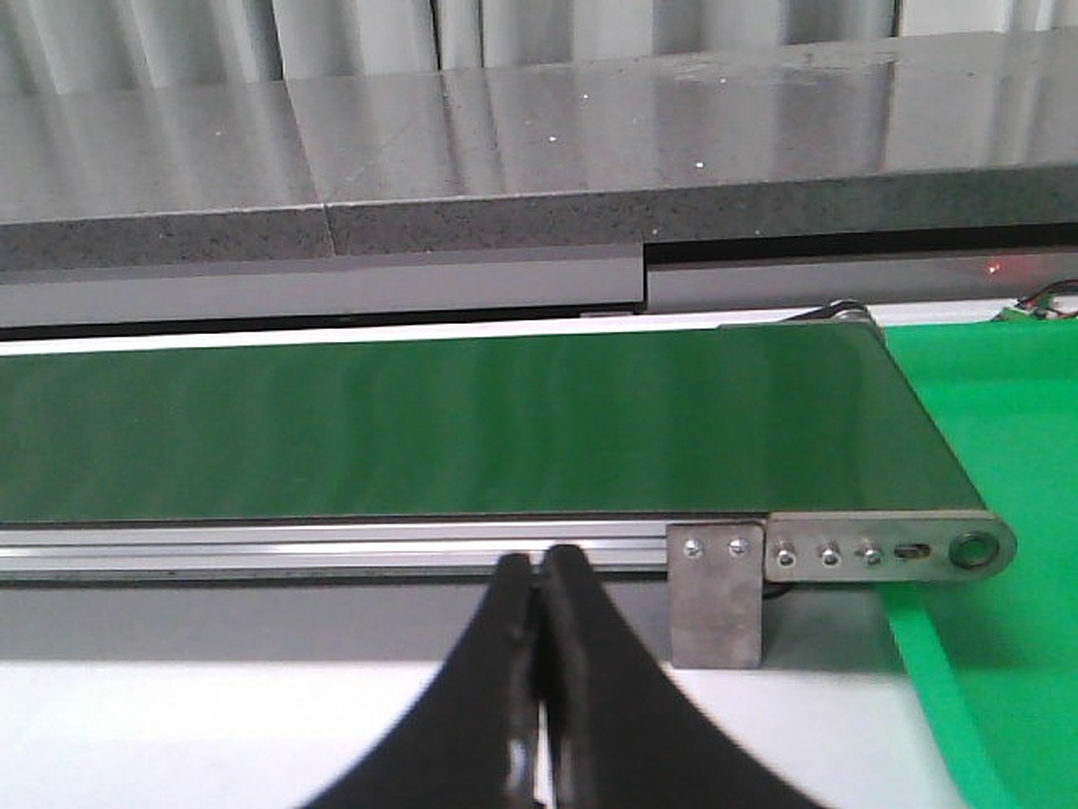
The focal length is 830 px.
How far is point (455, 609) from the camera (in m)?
0.368
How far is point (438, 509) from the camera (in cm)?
31.2
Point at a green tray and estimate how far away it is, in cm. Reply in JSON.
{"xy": [989, 648], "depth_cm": 32.0}
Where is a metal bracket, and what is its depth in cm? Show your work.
Pixel: (716, 557)
Edge pixels: (671, 594), (762, 594)
Apparent size = 762 − 671 = 91 px
Real size ≈ 3.3 cm
Distance = focal length × real size ÷ apparent size = 830 × 3.3 ÷ 91 = 30.1 cm
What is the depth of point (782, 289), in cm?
60.8
